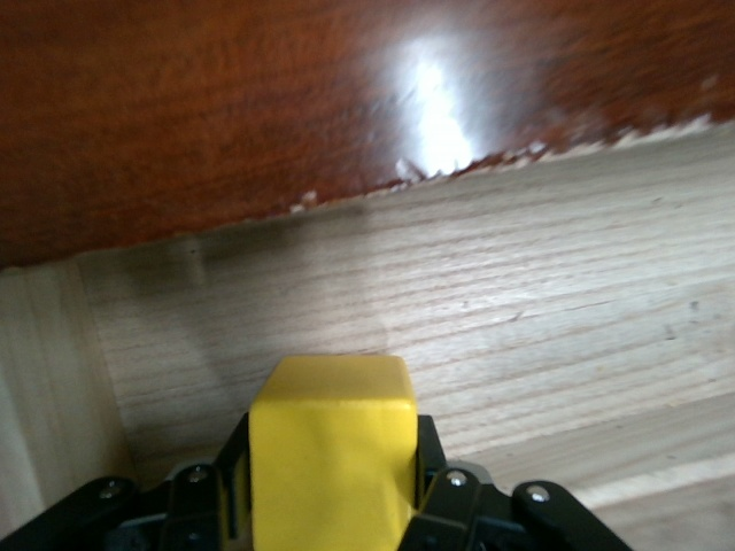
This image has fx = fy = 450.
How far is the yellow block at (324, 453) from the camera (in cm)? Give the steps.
Physical span ~ 4.8 cm
Edge pixels: (250, 453), (415, 453)
Span in the image = 415 - 250 = 165 px
Distance = focal length * physical span / span in the image = 450 * 4.8 / 165 = 13.1 cm
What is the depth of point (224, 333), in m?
0.18
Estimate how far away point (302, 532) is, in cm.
13.0
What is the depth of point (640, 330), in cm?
20.0
